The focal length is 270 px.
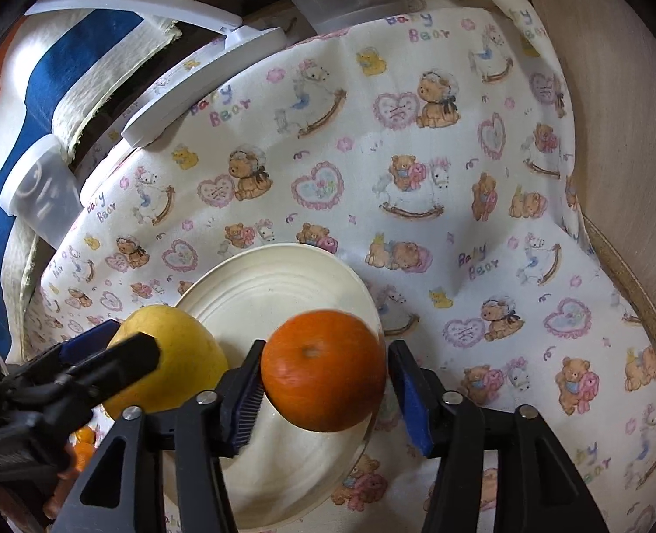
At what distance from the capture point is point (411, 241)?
0.584 ft

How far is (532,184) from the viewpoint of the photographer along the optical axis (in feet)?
0.539

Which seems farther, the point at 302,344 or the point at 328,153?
the point at 328,153

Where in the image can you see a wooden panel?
[615,91]

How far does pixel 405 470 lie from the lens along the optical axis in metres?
0.096

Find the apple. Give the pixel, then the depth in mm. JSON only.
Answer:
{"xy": [169, 366], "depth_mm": 112}

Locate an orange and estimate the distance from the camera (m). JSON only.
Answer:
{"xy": [324, 371], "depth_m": 0.088}

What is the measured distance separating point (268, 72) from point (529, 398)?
230 mm

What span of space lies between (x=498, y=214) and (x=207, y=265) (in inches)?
9.33

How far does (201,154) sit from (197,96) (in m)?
0.040

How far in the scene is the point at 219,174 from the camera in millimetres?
164

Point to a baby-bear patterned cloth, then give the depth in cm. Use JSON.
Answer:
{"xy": [462, 178], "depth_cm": 15.0}

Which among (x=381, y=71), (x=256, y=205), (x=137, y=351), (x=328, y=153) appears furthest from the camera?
(x=256, y=205)

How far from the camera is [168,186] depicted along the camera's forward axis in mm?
161

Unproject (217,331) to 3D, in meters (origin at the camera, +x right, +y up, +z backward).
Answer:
(-0.087, -0.050, -0.193)

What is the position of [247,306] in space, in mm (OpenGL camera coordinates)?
(-61, -30, -194)

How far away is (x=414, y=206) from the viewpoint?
167 mm

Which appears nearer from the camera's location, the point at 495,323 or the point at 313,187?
the point at 495,323

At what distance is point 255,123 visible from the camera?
144 mm

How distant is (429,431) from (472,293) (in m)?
0.134

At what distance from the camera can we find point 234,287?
0.207m
